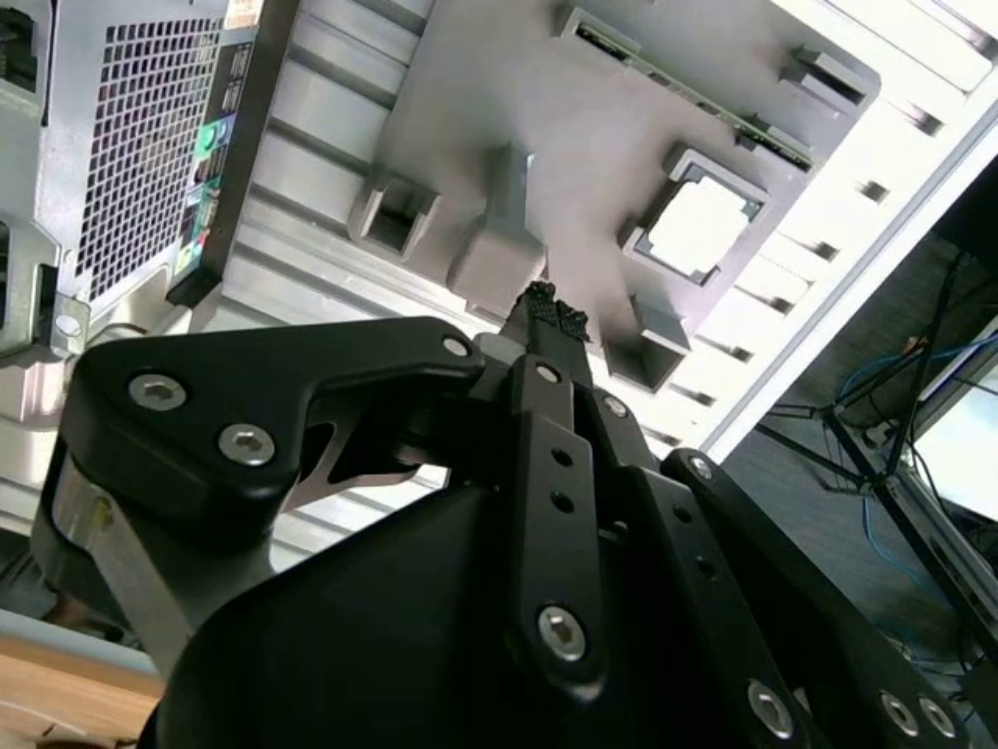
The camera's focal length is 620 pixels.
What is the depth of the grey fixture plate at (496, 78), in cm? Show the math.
Actual size ≈ 21.7 cm
Edges: (410, 70), (786, 209)
Apparent size = sqrt((786 - 410)^2 + (209 - 70)^2) = 401 px
Distance = focal length * actual size / apparent size = 620 * 21.7 / 401 = 33.6 cm
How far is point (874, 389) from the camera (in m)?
1.258
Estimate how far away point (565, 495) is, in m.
0.086
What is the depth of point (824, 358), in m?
1.366
